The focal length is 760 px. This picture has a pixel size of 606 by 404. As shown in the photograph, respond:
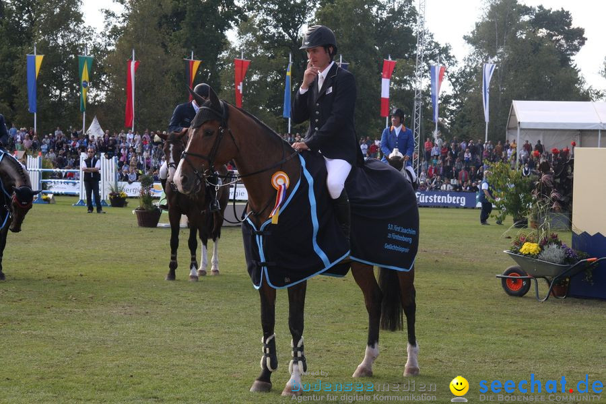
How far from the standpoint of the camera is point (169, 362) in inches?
253

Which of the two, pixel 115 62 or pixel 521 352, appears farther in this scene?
pixel 115 62

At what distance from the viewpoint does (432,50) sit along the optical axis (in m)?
78.8

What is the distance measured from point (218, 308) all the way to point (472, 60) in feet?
218

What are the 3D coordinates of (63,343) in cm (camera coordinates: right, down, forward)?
(-223, 132, 707)

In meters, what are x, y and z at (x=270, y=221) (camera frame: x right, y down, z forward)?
(-0.24, 0.14, 5.68)

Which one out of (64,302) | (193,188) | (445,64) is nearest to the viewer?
(193,188)

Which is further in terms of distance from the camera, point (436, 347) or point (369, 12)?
point (369, 12)

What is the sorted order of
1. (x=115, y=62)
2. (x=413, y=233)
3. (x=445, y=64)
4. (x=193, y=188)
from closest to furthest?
(x=193, y=188), (x=413, y=233), (x=115, y=62), (x=445, y=64)

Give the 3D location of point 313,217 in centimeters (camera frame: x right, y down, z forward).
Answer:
(8, 12, 577)

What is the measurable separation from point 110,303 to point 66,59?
169 feet

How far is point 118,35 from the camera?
205 feet

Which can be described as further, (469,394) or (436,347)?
(436,347)

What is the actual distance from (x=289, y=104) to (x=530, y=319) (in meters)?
32.8

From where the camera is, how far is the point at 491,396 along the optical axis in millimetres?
5637

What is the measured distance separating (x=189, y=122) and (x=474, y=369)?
6164 mm

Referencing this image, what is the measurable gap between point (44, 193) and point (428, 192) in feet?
56.5

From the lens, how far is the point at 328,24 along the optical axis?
62750 millimetres

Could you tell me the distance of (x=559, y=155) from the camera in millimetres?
27547

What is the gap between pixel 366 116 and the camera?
207 ft

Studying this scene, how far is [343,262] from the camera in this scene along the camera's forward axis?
6.36m

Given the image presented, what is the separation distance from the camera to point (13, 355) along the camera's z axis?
6.55 metres

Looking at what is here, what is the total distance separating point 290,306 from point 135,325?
9.09 feet
